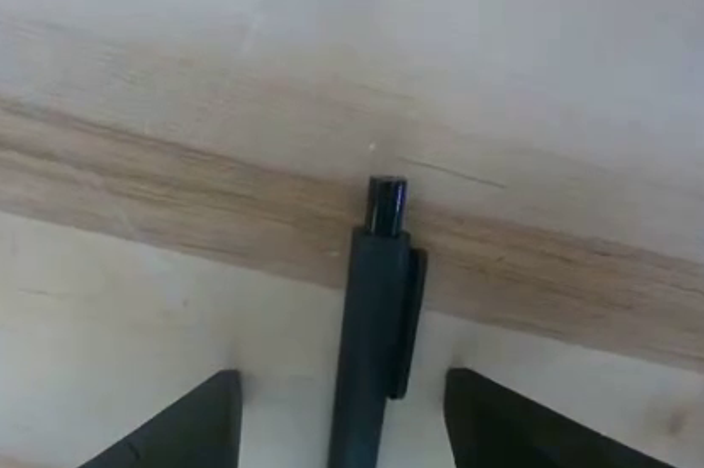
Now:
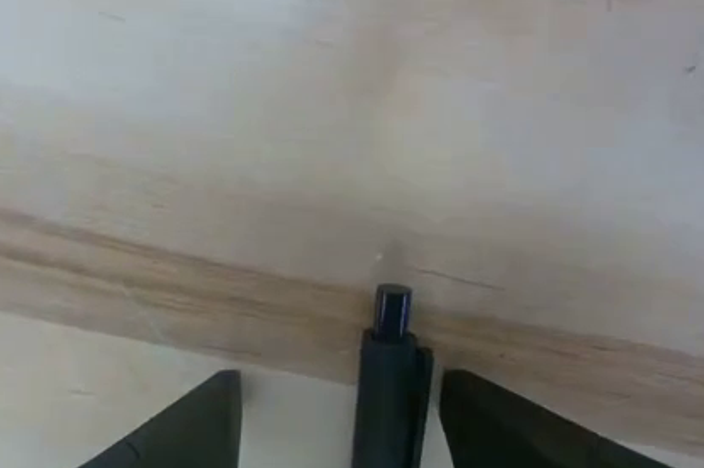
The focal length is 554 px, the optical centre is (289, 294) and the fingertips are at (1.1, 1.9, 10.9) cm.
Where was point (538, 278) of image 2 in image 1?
[544, 174]
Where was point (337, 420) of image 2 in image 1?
[323, 329]
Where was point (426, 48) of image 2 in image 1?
out of view
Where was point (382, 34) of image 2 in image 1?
out of view
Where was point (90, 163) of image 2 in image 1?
[55, 32]
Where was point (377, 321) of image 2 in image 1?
[368, 219]
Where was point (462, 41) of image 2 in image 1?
out of view
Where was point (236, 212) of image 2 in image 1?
[218, 94]
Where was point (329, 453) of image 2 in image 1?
[313, 365]
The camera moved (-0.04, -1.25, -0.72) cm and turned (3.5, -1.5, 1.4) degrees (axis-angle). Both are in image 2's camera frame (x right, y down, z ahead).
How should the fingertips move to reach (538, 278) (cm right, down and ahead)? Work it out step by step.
Same point in image 1: (544, 174)
Lens distortion: small
Corrected for the turn = (544, 174) rotated by (-3.5, 1.5, -1.4) degrees = (556, 201)
Parallax in y = 201 - 278 = -77 px
Pixels from centre = 201 - 294 = -93 px
Depth = (focal length · move down - pixels from centre · move ahead) / parallax = (554 · (-1.25) - (-93) · (-0.72)) / (-77) = (-692.5 - 66.96) / (-77) = -759.46 / (-77) = 9.9 cm
Right of the camera = (x - centre x) · depth / focal length = (538 - 289) · 9.9 / 554 = 4.4 cm
Down from the camera = (y - centre y) · depth / focal length = (278 - 294) · 9.9 / 554 = -0.3 cm
Offset = (right, down, depth) - fingertips = (4.4, -0.3, 9.9) - (1.1, 1.9, 10.9) = (3.3, -2.2, -1.0) cm
Between the fingers? no
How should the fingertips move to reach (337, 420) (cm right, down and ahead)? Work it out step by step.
Same point in image 1: (323, 329)
Lens distortion: small
Corrected for the turn = (323, 329) rotated by (-3.5, 1.5, -1.4) degrees = (339, 362)
Parallax in y = 362 - 420 = -58 px
Pixels from centre = 362 - 294 = 68 px
Depth = (focal length · move down - pixels from centre · move ahead) / parallax = (554 · (-1.25) - 68 · (-0.72)) / (-58) = (-692.5 - (-48.96)) / (-58) = -643.54 / (-58) = 11.1 cm
Right of the camera = (x - centre x) · depth / focal length = (337 - 289) · 11.1 / 554 = 1.0 cm
Down from the camera = (y - centre y) · depth / focal length = (420 - 294) · 11.1 / 554 = 2.5 cm
Offset = (right, down, depth) - fingertips = (1.0, 2.5, 11.1) - (1.1, 1.9, 10.9) = (-0.1, 0.6, 0.2) cm
Between the fingers? yes
